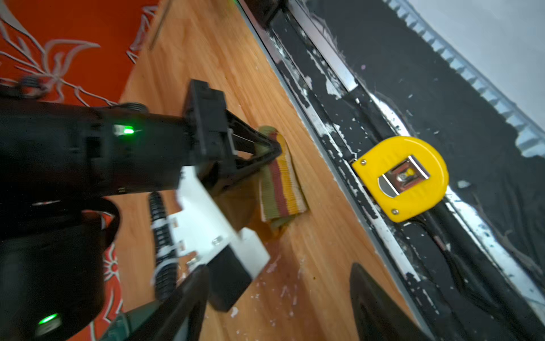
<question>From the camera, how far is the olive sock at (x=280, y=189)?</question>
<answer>192 millimeters</answer>
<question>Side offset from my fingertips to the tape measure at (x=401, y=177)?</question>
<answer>right by 97 millimeters</answer>
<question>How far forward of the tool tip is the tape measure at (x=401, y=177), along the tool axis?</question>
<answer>64 millimeters</answer>
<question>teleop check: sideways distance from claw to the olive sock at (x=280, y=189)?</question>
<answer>right by 6 millimeters</answer>
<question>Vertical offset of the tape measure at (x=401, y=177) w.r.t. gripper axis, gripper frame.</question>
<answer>up by 14 millimeters</answer>
